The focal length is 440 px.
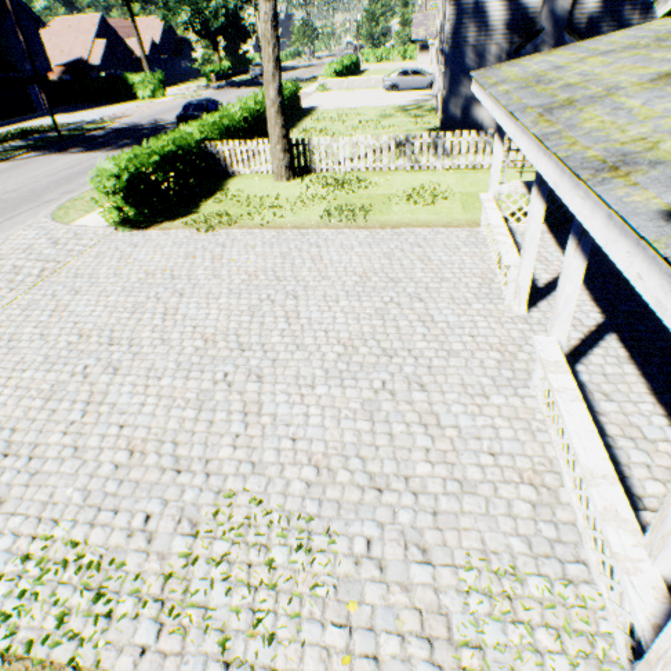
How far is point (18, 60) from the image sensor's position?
3663 cm

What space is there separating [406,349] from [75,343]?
6.02m

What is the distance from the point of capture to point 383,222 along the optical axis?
12.0 m

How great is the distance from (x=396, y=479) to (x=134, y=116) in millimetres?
37431

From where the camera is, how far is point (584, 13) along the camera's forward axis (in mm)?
17454

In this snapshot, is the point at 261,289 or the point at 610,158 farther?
the point at 261,289

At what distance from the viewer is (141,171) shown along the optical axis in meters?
12.7

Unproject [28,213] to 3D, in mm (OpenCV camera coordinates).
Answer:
(-10422, -4167, 14777)

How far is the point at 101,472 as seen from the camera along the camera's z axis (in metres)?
5.64

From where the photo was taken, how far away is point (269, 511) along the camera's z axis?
498 centimetres

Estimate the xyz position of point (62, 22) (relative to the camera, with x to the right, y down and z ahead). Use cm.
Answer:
(-3021, -3471, 4746)

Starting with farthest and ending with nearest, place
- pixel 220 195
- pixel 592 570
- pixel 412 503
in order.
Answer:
pixel 220 195 → pixel 412 503 → pixel 592 570

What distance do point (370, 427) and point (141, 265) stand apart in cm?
764

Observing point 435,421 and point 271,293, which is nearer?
point 435,421

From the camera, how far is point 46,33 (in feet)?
155

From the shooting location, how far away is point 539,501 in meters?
4.93

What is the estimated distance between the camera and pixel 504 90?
6820 mm

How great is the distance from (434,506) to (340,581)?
1.30 m

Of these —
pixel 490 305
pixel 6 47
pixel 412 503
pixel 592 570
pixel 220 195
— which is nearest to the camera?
pixel 592 570

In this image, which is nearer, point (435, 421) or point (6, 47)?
point (435, 421)

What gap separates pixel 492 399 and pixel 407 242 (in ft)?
18.3

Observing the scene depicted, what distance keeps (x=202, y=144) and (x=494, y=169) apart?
1110 centimetres

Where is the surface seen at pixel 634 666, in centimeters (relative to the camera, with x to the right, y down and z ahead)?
(185, 204, 283)
